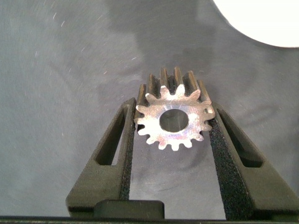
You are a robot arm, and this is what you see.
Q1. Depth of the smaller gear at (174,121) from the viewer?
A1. around 11.0 cm

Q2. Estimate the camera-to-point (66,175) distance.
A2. around 20.4 cm

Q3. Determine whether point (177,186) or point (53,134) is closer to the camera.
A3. point (53,134)

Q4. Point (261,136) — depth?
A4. around 18.6 cm

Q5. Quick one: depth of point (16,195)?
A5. around 21.7 cm

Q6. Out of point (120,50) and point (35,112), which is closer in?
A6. point (120,50)

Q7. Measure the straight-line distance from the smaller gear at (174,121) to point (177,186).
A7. around 12.8 cm

